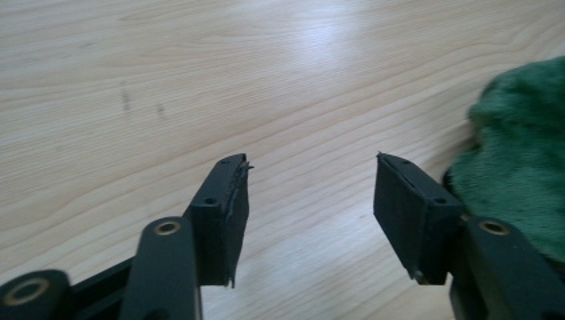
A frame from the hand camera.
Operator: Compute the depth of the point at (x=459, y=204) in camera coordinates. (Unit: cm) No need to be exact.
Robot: 7 cm
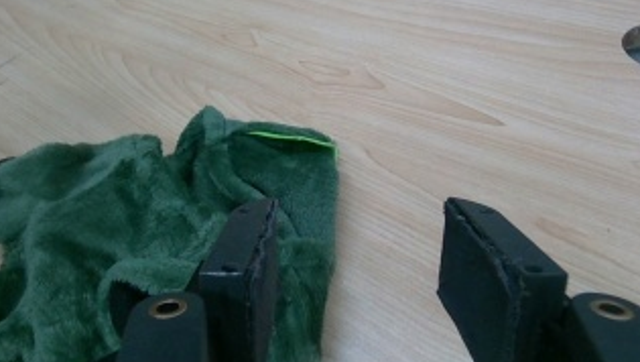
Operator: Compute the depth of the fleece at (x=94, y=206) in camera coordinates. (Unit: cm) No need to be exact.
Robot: 19 cm
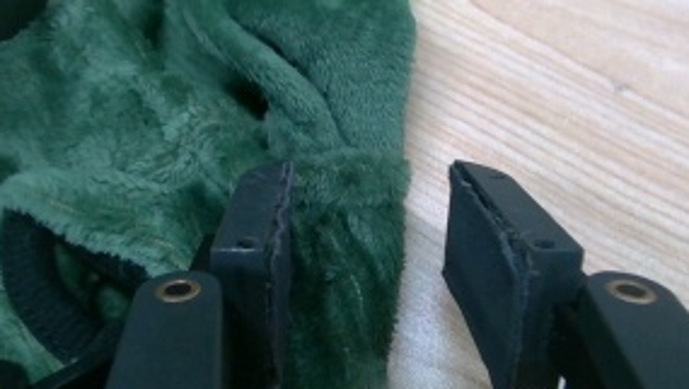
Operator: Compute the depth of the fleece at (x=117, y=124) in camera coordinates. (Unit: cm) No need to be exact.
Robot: 12 cm
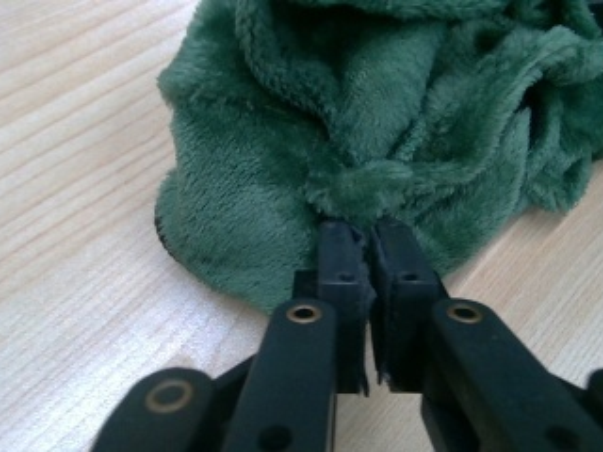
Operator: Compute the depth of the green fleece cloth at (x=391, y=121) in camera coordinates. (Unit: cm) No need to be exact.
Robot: 10 cm
